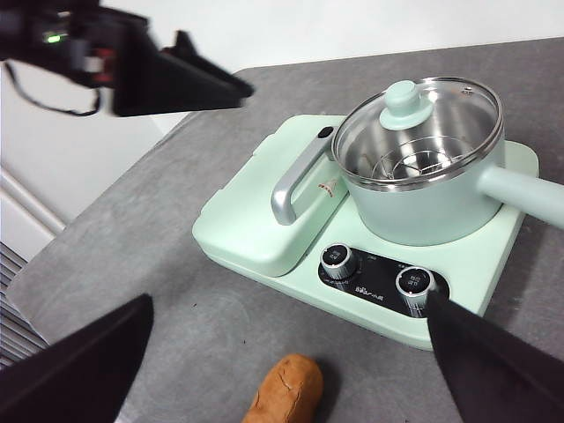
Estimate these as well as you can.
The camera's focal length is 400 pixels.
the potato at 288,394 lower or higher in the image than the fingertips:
lower
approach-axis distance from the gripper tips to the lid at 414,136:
28.0 centimetres
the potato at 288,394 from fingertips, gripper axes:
0.1 centimetres to the left / 20.7 centimetres down / 16.6 centimetres forward
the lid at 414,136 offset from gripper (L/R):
12.1 centimetres to the right
